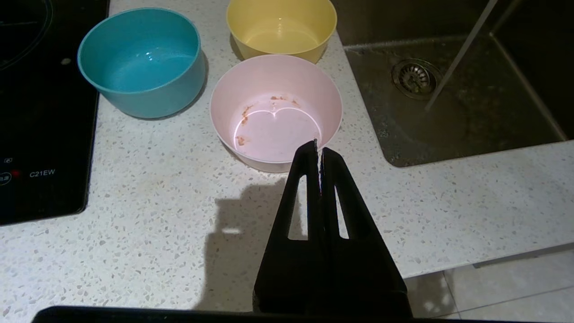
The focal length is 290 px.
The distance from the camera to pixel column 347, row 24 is 62 centimeters.
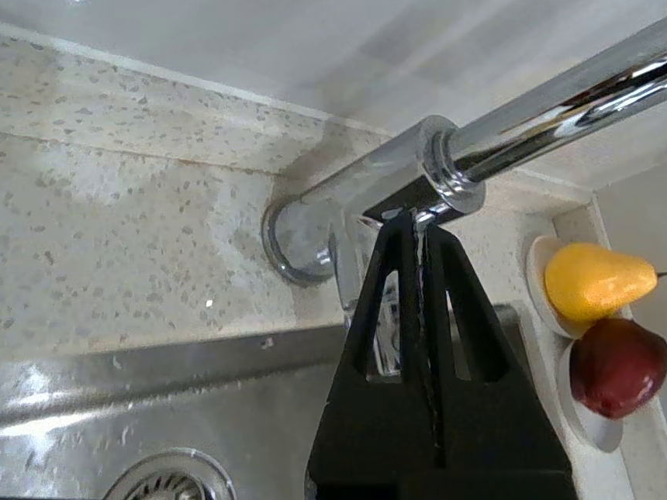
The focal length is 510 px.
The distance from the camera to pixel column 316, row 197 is 26 centimeters.
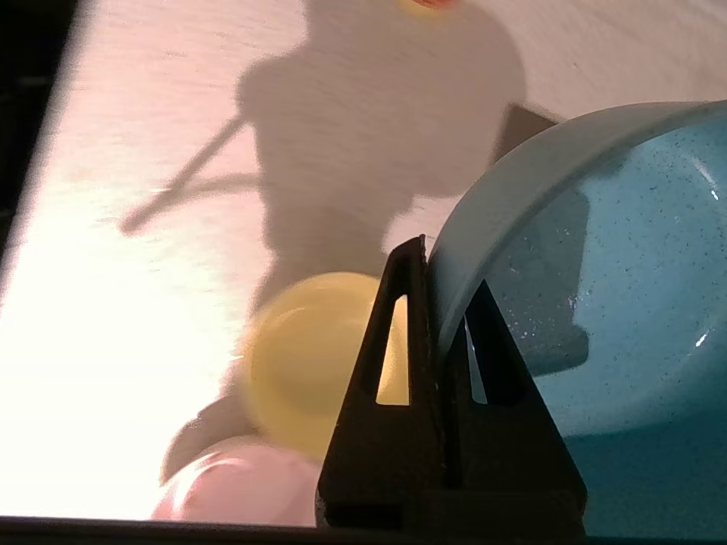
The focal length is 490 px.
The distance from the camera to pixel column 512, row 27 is 38 centimeters.
